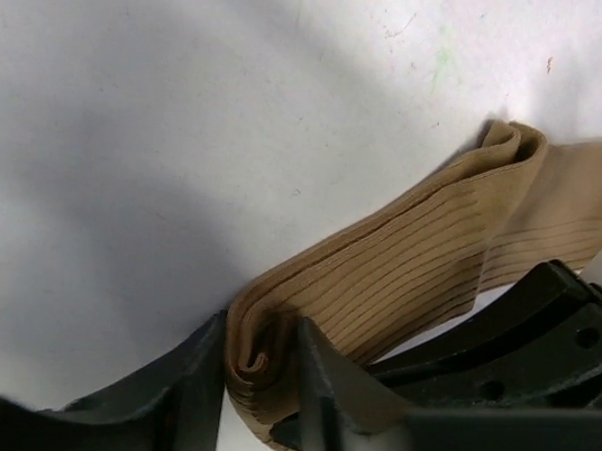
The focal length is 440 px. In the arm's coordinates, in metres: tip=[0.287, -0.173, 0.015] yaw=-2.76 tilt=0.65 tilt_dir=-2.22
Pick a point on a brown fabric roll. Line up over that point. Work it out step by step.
Brown fabric roll: pixel (518, 202)
Where the gripper would land: (259, 323)
Offset right in the picture ≈ 0.125 m
Offset up in the picture ≈ 0.020 m
Picture right, in the arm's axes = (cos(yaw), sin(yaw)) = (cos(-2.76), sin(-2.76)) = (-0.928, -0.372)
Picture up, in the arm's axes = (-sin(yaw), cos(yaw)) = (0.372, -0.928)
Move = offset right × picture right + offset up × picture up = 0.125 × (-0.928, -0.372) + 0.020 × (0.372, -0.928) = (-0.109, -0.065) m
Target = tip + move = (0.287, -0.173) + (-0.109, -0.065) = (0.178, -0.238) m
Distance to move = √((-0.109)² + (-0.065)²) = 0.127 m
Lined up already (within 0.02 m)? 0.127 ≥ 0.02, so no
